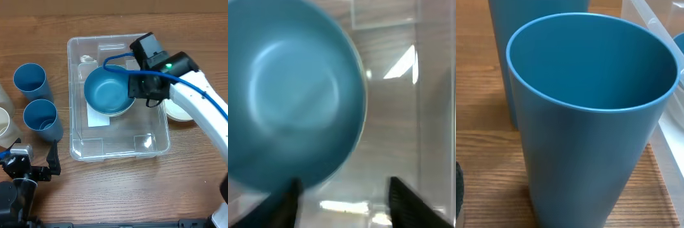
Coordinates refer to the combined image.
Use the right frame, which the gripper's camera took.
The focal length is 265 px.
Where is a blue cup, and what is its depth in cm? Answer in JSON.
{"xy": [593, 99], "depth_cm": 21.2}
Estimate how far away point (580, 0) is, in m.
0.207
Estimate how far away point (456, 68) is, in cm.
37.1
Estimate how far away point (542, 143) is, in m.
0.138
